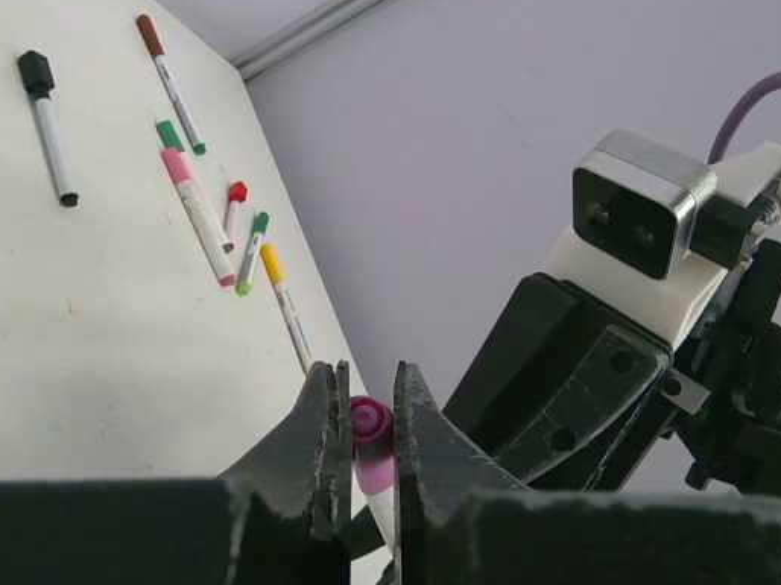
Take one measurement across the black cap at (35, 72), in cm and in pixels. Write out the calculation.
Physical size ≈ 3.0 cm
Edge pixels: (30, 50), (41, 96)
Size in pixels = √((41 - 30)² + (96 - 50)²) = 47 px
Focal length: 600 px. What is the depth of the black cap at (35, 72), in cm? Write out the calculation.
Distance from the camera = focal length · physical size / size in pixels = 600 · 3.0 / 47 = 38.3 cm
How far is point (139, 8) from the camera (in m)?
0.565
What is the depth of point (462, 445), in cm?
9.2
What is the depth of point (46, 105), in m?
0.358
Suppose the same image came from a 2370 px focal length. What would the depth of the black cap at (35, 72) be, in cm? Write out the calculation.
Distance from the camera = focal length · physical size / size in pixels = 2370 · 3.0 / 47 = 151.3 cm
